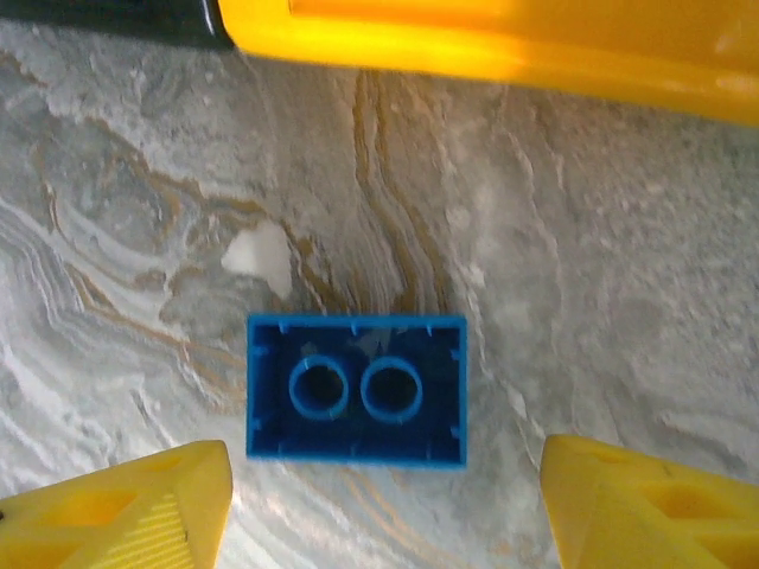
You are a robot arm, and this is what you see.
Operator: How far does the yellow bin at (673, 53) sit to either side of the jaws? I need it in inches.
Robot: The lateral move that lines the hand up with the yellow bin at (673, 53) is 2.0 in to the right.
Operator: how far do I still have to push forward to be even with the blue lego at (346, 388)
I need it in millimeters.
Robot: The forward offset of the blue lego at (346, 388) from the gripper's fingertips along the gripper's axis is 11 mm.
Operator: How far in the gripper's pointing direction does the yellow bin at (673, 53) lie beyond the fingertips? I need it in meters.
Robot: In the gripper's forward direction, the gap from the tips to the yellow bin at (673, 53) measures 0.020 m.
